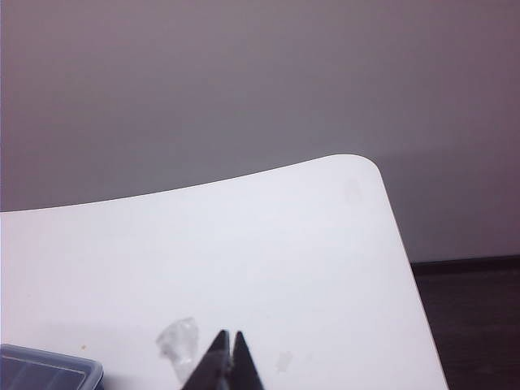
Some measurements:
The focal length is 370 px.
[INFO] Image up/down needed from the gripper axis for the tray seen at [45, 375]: Down
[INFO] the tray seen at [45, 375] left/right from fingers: Left by 0.161 m
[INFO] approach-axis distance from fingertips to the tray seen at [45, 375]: 0.102 m
